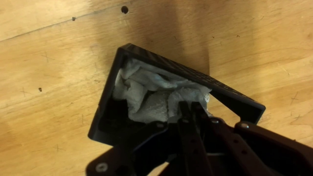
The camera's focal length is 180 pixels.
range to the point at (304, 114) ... 320 mm
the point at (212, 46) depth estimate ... 271 mm
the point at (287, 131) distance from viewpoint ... 327 mm
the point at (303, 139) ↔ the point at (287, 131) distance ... 42 mm
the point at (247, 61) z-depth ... 283 mm
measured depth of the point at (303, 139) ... 336 mm
